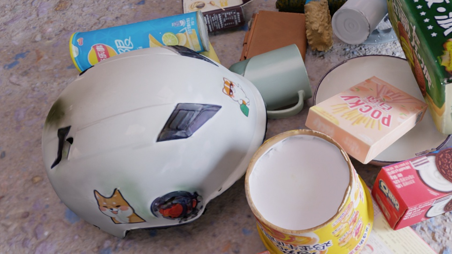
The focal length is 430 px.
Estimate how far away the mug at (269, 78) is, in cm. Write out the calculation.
Opposite edges: (229, 69), (297, 46)
Real size across the line of sight ≈ 10.3 cm
Apparent size = √((297 - 229)² + (69 - 46)²) = 72 px
Distance = focal length × real size / apparent size = 430 × 10.3 / 72 = 61.5 cm
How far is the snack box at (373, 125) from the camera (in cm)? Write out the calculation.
Opposite edges: (305, 125), (426, 105)
Real size across the line of sight ≈ 14.9 cm
Apparent size = √((426 - 305)² + (125 - 105)²) = 123 px
Distance = focal length × real size / apparent size = 430 × 14.9 / 123 = 52.1 cm
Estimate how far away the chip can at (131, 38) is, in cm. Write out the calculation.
Opposite edges: (70, 53), (207, 30)
Real size across the line of sight ≈ 22.7 cm
Apparent size = √((207 - 70)² + (53 - 30)²) = 139 px
Distance = focal length × real size / apparent size = 430 × 22.7 / 139 = 70.2 cm
